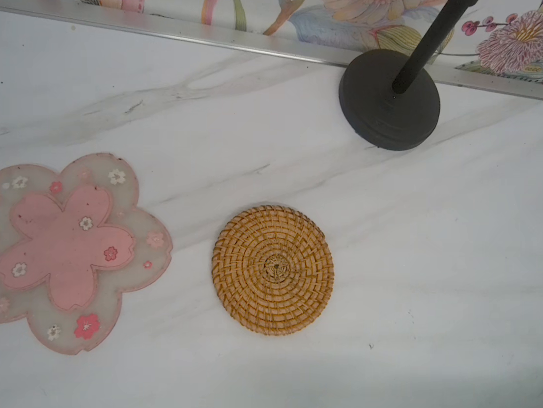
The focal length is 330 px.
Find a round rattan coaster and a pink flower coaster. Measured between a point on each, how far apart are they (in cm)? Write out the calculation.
Round rattan coaster: pixel (273, 268), depth ≈ 28.6 cm
Pink flower coaster: pixel (70, 247), depth ≈ 26.5 cm
Offset in the image plane ≈ 16.4 cm
Depth offset = 28.6 - 26.5 = 2.1 cm
Distance = √(offset in the image plane² + depth offset²) = √(16.4² + 2.1²) = 16.5 cm
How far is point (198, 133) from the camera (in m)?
0.32
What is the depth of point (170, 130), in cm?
31.2
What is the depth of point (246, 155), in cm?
31.8
